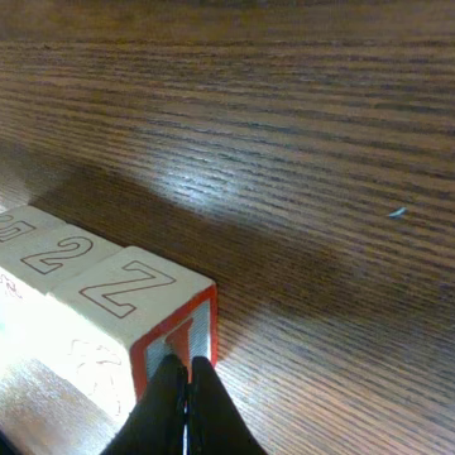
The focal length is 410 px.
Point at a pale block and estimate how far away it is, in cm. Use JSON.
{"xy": [140, 302], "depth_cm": 9.3}
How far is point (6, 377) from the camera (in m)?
0.265
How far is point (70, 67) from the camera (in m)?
0.110
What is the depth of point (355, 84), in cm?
6.5
